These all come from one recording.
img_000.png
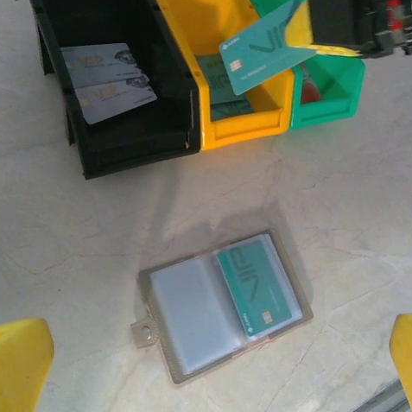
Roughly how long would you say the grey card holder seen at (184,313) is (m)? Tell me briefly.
Probably 0.168 m.
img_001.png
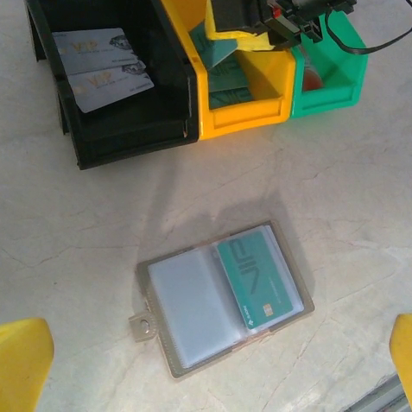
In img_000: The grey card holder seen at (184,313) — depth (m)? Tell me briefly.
Roughly 0.317 m from the viewpoint.
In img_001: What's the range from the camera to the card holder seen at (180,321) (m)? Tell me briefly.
Estimated at 0.305 m.
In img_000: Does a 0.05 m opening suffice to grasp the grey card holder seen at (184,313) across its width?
No.
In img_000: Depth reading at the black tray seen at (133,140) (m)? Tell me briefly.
About 0.315 m from the camera.
